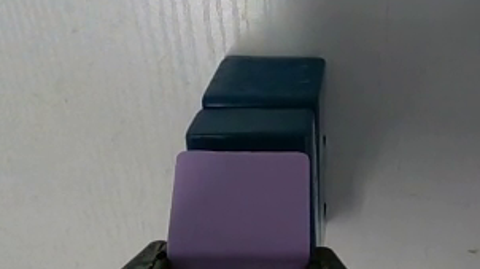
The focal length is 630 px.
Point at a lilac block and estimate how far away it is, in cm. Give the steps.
Pixel: (239, 239)
Edges: (169, 254), (308, 256)
Apparent span = sqrt((308 - 169)^2 + (256 - 254)^2) = 139 px
Real span: about 3.0 cm
Distance = focal length * real span / apparent span = 630 * 3.0 / 139 = 13.6 cm
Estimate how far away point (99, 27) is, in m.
0.184
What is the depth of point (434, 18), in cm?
16.8
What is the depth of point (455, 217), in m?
0.201
